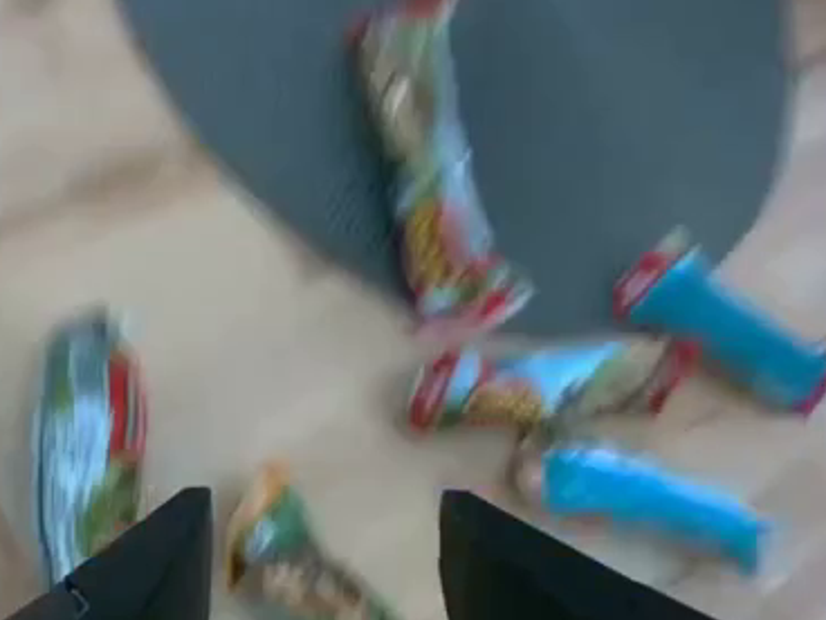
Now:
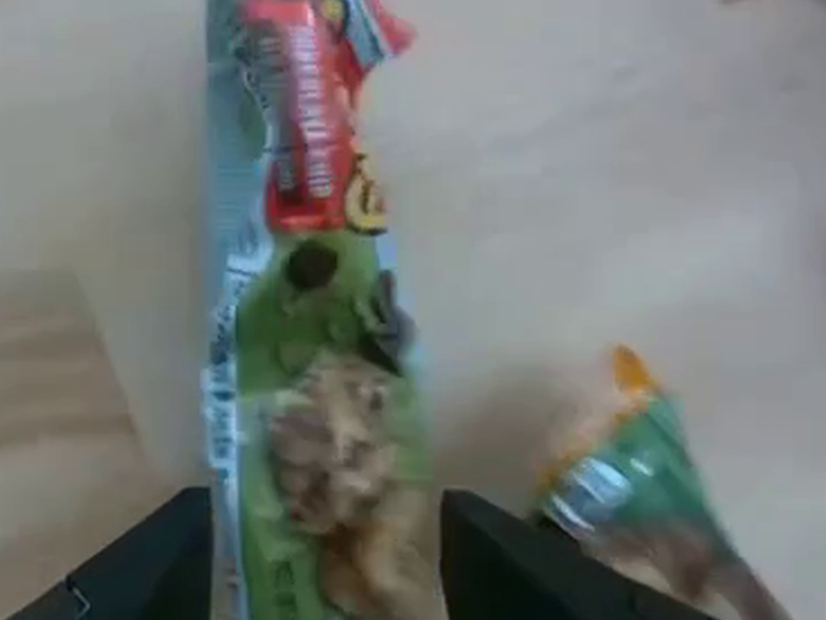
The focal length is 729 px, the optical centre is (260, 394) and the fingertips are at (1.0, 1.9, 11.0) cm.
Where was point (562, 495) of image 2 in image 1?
[247, 546]
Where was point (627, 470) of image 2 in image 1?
[277, 529]
